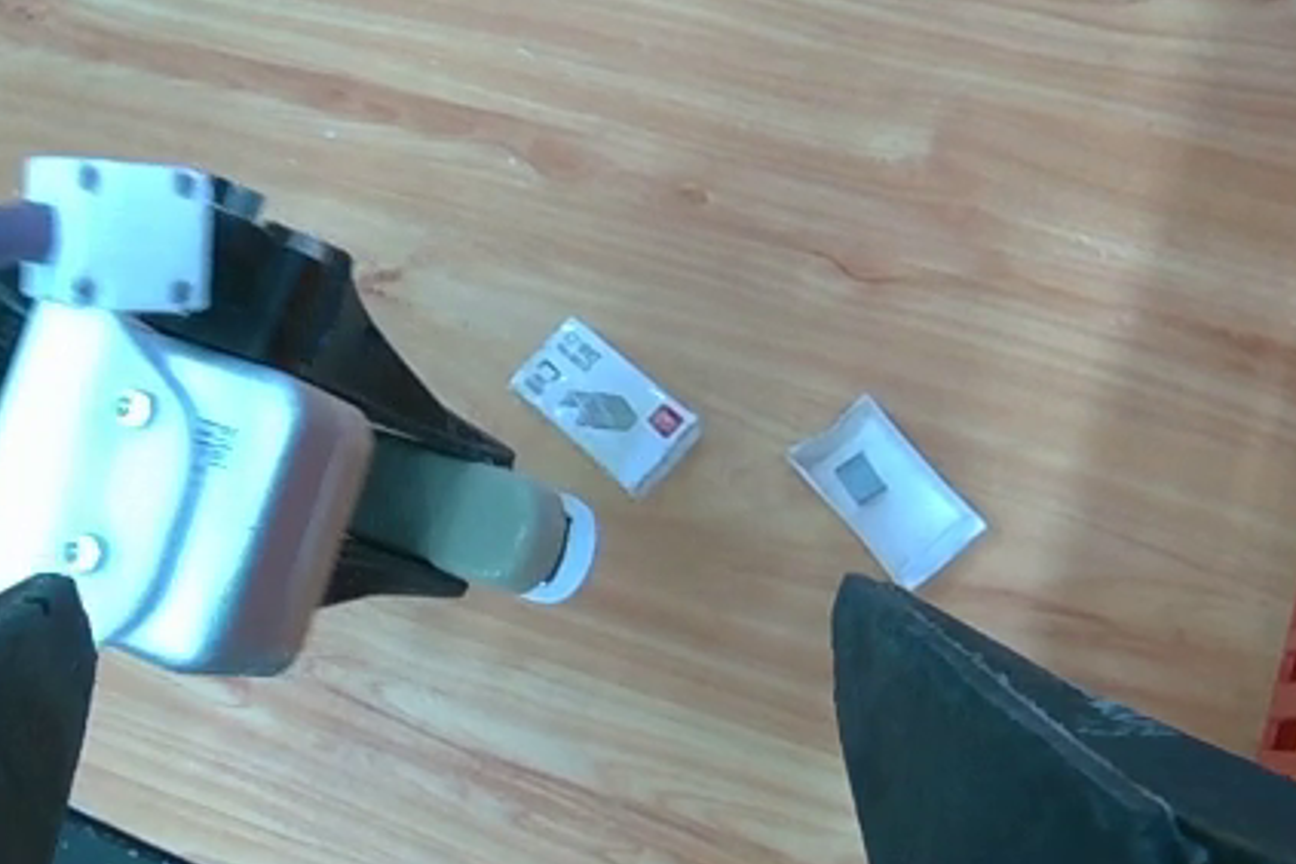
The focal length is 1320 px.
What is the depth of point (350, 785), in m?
0.42
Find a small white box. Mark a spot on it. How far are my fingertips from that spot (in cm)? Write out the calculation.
Where the fingertips would meet: at (406, 609), depth ≈ 14.9 cm
Small white box: at (583, 387), depth ≈ 40.9 cm
Forward = object depth − fingertip depth = 40.9 − 14.9 = 26.0 cm
Right of the fingertips ≈ 4.5 cm
Down from the fingertips ≈ -3.7 cm
Distance = √(forward² + right² + down²) = √(26.0² + 4.5² + (-3.7)²) = 26.6 cm
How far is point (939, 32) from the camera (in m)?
0.42
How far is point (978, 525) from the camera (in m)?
0.37
